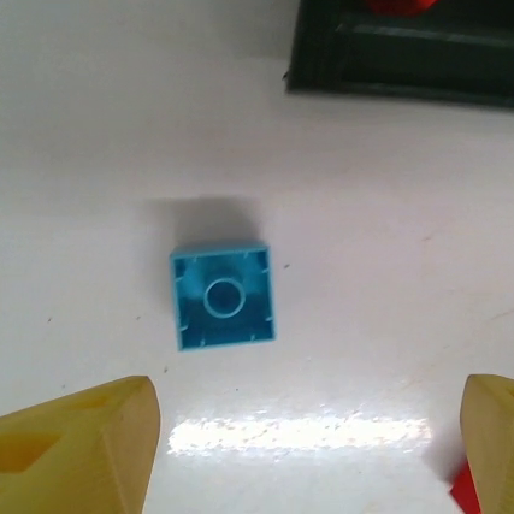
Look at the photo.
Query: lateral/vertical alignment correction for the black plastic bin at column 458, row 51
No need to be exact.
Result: It needs 4 centimeters to the right and 6 centimeters up.
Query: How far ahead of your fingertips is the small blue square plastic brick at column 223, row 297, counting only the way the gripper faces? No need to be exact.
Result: Estimated 6 centimeters.
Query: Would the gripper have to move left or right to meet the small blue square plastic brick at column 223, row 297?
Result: Hmm, left.
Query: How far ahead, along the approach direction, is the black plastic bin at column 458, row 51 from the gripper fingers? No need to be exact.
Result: Close to 8 centimeters.
